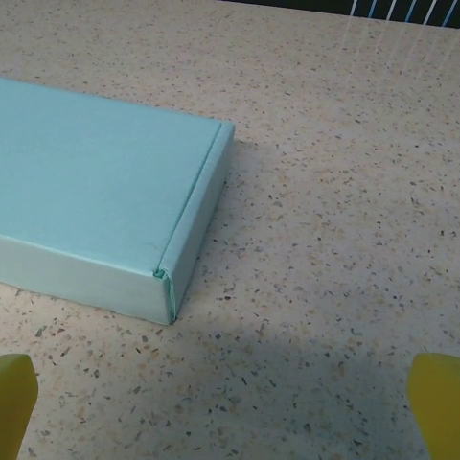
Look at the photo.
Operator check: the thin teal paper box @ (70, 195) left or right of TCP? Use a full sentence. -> Relative to my fingers, the thin teal paper box is on my left.
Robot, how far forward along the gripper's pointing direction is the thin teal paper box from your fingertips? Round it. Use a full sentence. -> Counting only the direction the gripper points, the thin teal paper box is ahead of the jaw tips by 3 inches.
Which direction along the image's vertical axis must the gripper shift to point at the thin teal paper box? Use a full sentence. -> To be aimed dead at the thin teal paper box, I should move in my camera view up.
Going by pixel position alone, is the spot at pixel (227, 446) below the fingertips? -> Yes.
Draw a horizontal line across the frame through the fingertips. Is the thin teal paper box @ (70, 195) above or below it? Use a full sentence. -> The thin teal paper box @ (70, 195) appears above the fingertips in the frame.
